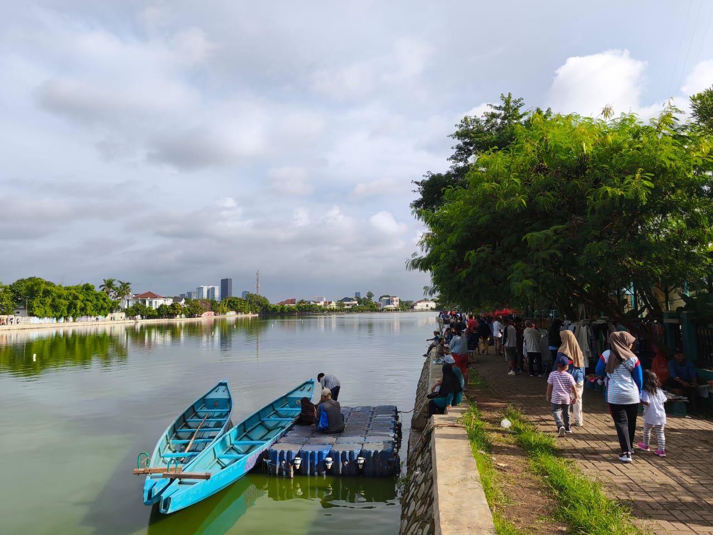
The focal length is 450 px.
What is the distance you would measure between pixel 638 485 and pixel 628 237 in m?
5.94

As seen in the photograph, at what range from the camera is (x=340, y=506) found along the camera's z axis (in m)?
9.25

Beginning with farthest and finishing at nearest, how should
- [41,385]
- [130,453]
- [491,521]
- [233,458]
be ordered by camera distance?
[41,385] > [130,453] > [233,458] > [491,521]

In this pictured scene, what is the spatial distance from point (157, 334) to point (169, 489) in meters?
63.2

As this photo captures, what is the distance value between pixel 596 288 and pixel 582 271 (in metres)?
2.95

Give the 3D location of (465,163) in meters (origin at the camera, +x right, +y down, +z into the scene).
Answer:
(6.13, -5.85, 25.17)

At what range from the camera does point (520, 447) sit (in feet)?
24.6

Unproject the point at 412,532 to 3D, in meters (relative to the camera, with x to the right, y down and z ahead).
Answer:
(0.82, 3.87, 6.54)

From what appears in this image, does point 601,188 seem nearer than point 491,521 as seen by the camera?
No

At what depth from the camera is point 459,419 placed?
346 inches

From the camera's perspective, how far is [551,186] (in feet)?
34.9

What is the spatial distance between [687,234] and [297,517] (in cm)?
1030

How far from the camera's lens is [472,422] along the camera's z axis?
8.72 metres

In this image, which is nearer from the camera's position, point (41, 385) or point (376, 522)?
point (376, 522)

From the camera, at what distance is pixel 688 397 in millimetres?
9320

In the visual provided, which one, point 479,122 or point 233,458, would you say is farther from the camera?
point 479,122

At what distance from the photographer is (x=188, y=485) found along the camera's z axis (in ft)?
28.1

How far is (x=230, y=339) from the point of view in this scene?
184 ft

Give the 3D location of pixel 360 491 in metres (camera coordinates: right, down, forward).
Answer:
(0.08, 4.93, 9.84)

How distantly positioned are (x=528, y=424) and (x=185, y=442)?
8.66 meters

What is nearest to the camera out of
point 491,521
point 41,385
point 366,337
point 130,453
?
point 491,521

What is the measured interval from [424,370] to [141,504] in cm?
1464

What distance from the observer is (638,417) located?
30.5ft
